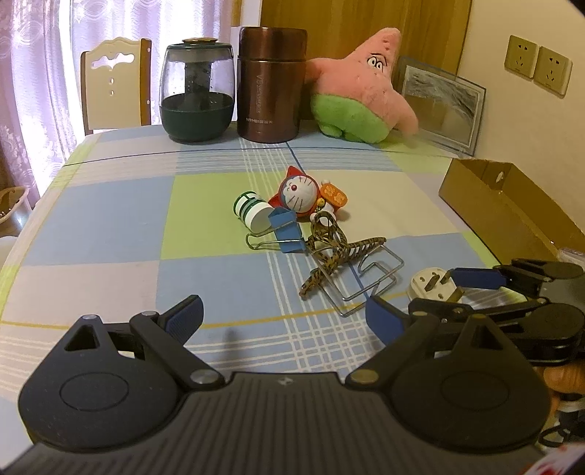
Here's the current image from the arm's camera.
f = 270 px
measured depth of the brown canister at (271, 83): 37.2 cm
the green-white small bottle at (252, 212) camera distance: 25.4 cm
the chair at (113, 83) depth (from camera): 80.4 cm
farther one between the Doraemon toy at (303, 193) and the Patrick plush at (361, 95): the Patrick plush
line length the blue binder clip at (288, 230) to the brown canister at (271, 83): 25.9 cm
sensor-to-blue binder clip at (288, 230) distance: 24.4 cm
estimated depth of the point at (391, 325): 10.7 cm
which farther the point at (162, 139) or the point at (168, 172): the point at (162, 139)
